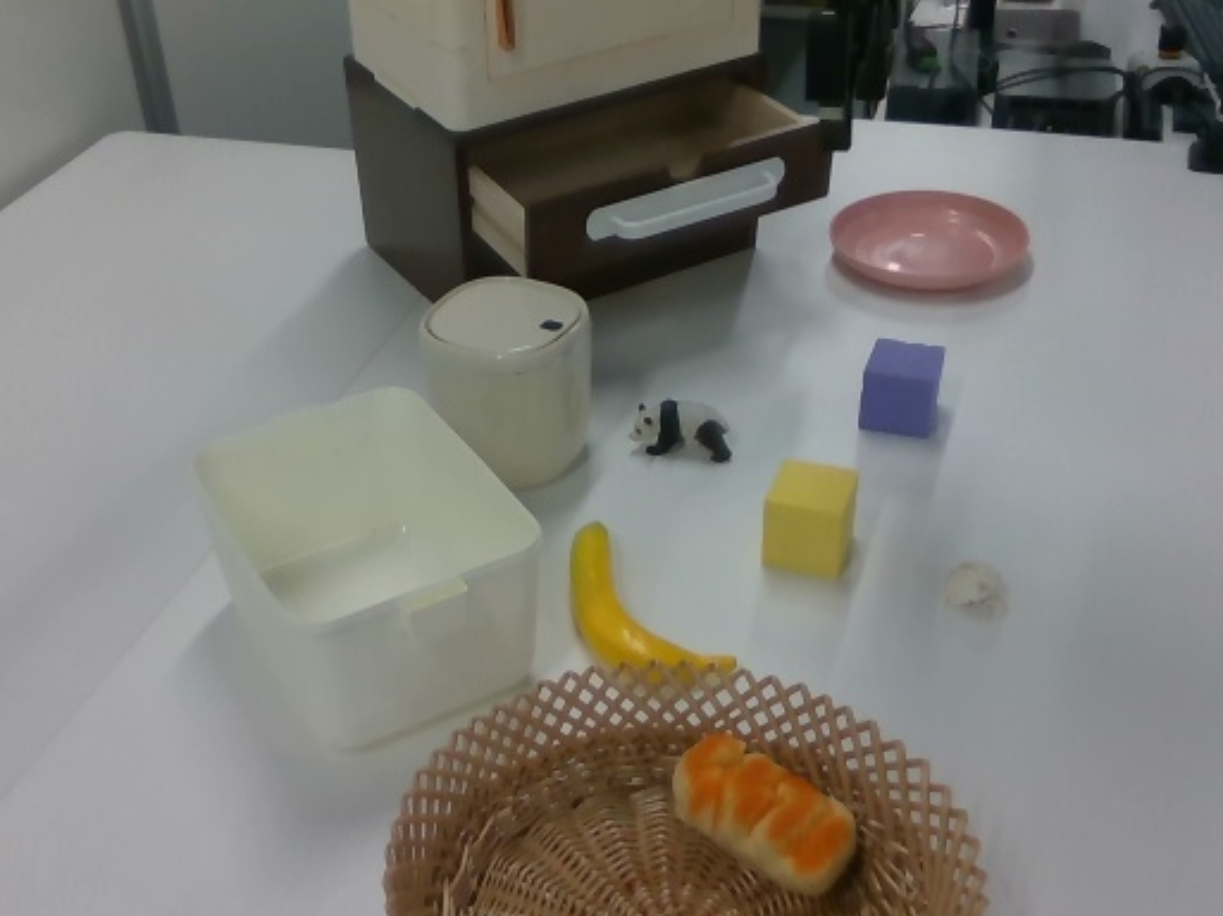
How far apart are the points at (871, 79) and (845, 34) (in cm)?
13.7
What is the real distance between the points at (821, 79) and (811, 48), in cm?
3.5
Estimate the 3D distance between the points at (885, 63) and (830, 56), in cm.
12.5
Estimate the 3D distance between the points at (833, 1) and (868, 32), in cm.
3.4
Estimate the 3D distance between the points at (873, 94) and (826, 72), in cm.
10.4
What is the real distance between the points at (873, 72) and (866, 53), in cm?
9.1
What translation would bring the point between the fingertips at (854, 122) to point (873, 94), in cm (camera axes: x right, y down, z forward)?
2.1, -2.8, 2.6
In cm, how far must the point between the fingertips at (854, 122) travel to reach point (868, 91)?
4.4
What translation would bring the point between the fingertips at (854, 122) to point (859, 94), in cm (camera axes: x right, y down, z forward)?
1.1, -3.0, 3.1
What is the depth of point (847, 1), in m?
0.977
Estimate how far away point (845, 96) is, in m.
0.982
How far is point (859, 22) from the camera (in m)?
0.988
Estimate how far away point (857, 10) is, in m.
0.979
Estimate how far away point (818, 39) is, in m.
0.968
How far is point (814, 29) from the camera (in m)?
0.967
